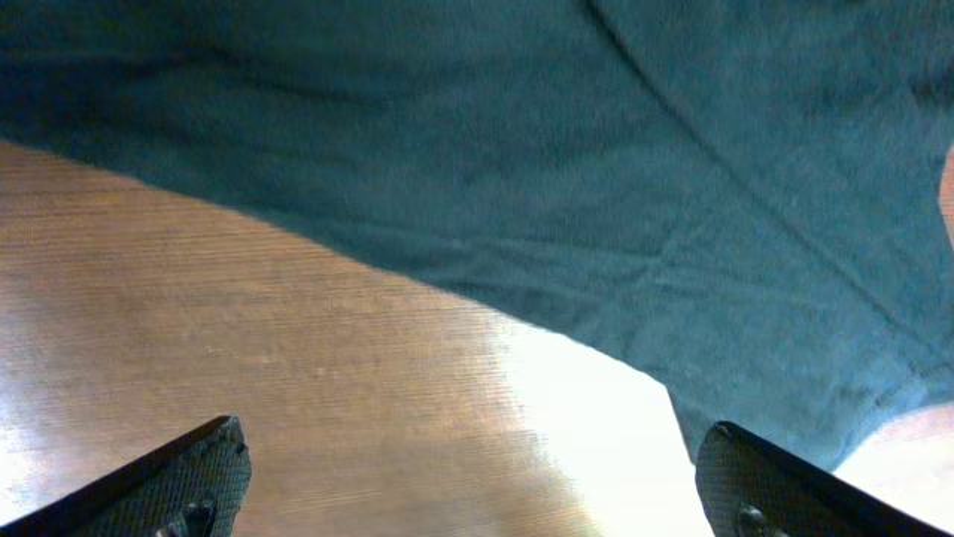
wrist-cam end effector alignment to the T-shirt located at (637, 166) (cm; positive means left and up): (-6.0, 3.1)
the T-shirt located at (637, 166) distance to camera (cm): 17.7
